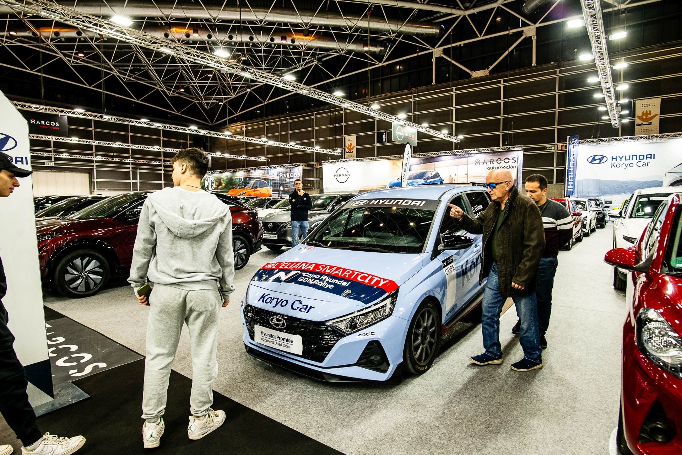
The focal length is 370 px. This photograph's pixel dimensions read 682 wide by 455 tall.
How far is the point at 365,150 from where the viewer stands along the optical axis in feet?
83.6

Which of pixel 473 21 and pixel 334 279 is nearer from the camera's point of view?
pixel 334 279

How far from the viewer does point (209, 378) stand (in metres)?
2.14

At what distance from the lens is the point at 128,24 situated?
36.9 feet

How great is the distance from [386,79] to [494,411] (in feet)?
82.5

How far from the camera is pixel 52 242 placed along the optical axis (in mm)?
4914

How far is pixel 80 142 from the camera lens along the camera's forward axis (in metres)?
23.7

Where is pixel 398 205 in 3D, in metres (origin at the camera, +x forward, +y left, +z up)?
(3.65, -0.57, 0.22)

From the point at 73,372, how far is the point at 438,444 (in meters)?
2.88

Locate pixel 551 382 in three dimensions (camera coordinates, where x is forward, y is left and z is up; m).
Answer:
(2.82, -1.61, -1.18)

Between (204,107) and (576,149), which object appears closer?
(576,149)

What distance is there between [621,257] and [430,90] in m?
22.5

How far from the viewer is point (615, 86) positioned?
17.5m

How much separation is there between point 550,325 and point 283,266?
10.0 ft

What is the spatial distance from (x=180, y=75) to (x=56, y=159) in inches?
440

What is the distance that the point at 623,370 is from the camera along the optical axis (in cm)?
170

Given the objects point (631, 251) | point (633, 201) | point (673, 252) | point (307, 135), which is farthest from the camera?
point (307, 135)

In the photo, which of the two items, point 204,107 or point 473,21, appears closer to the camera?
point 473,21

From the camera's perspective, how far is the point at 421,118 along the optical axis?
76.6ft

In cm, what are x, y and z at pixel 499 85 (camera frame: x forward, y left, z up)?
(2052, -882, 790)

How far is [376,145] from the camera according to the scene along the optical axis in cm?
2484

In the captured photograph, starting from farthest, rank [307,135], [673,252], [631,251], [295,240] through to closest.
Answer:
[307,135] → [295,240] → [631,251] → [673,252]

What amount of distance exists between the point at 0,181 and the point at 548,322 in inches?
163
